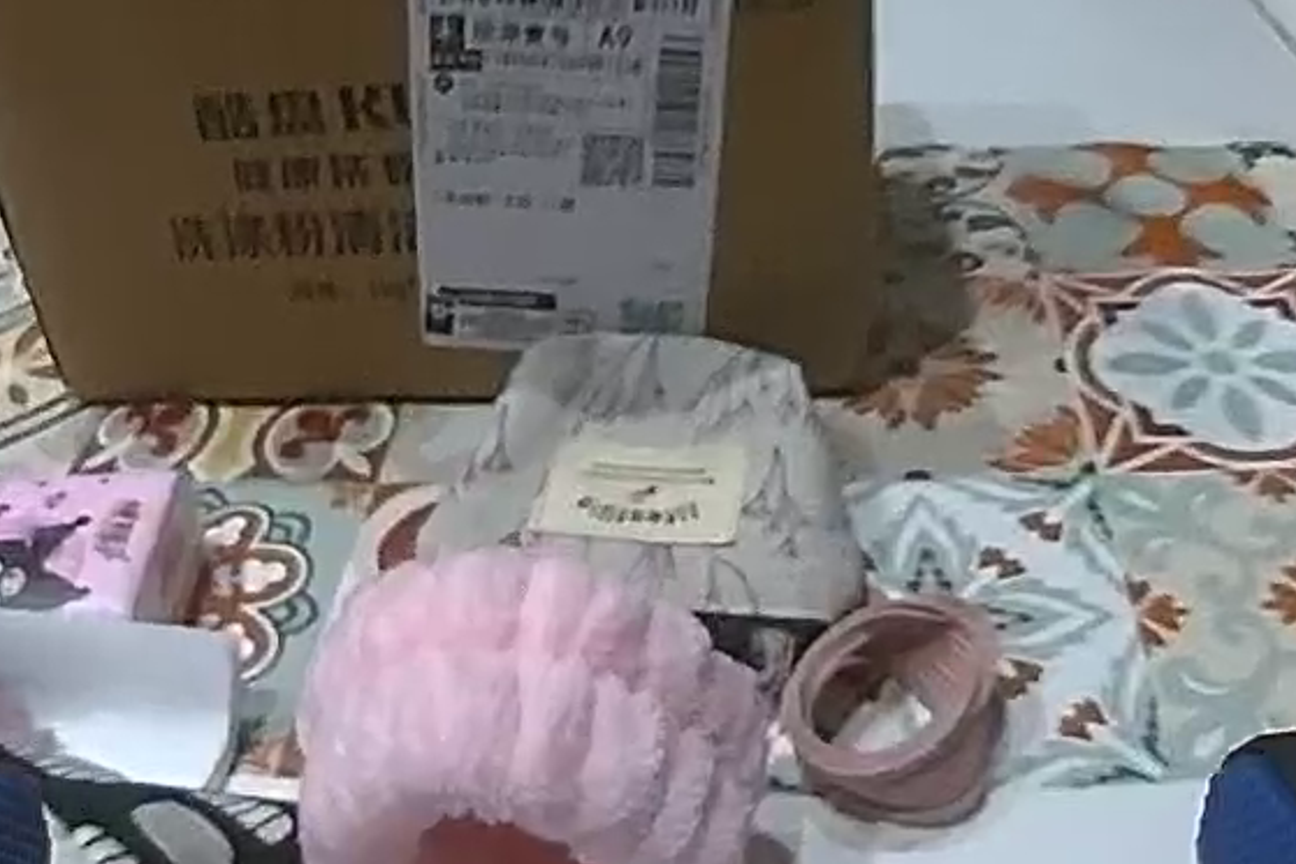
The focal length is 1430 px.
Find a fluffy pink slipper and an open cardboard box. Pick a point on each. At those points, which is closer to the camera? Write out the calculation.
Fluffy pink slipper: pixel (515, 784), depth: about 20.0 cm
Open cardboard box: pixel (434, 105), depth: about 33.6 cm
Depths: 20.0 < 33.6
Closer to the camera: fluffy pink slipper
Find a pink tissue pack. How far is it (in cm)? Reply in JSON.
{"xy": [45, 557], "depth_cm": 30.1}
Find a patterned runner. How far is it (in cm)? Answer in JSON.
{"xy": [1250, 406], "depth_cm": 35.9}
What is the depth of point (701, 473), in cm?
32.7
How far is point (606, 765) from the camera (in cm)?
20.6
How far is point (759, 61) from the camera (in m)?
0.324
